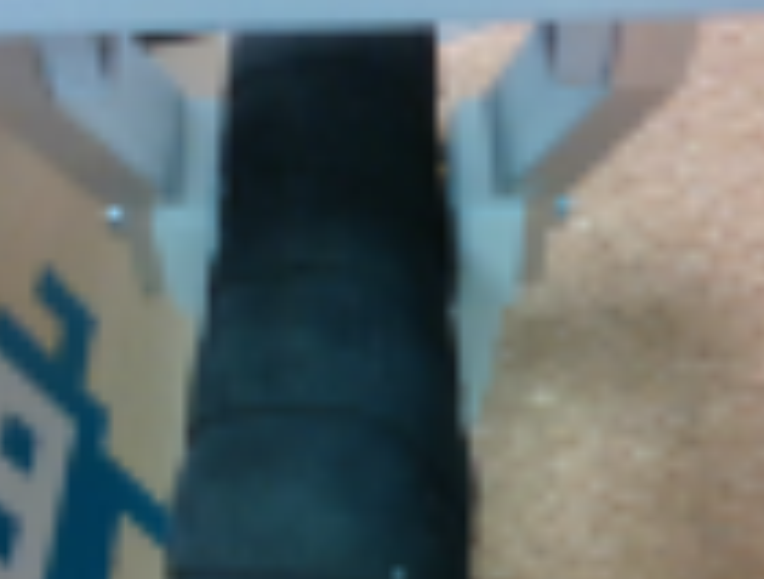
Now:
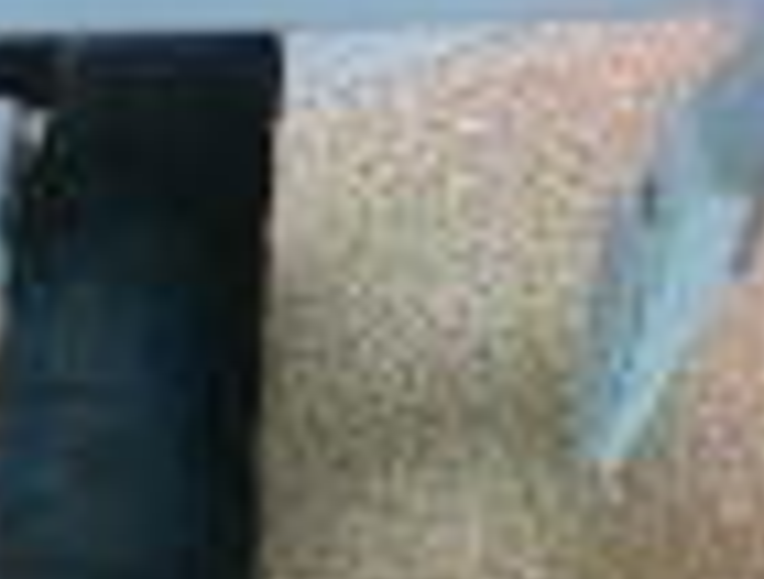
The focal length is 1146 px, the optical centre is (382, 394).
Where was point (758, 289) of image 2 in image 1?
out of view
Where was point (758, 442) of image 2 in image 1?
out of view
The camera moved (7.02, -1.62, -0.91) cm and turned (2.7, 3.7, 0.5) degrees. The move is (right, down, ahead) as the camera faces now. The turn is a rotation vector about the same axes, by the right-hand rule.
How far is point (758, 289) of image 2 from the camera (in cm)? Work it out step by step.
Same point in image 1: out of view, so can't triangulate
Depth ≈ 28.9 cm
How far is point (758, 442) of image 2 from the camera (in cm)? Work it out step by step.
Same point in image 1: out of view, so can't triangulate
Depth ≈ 26.3 cm
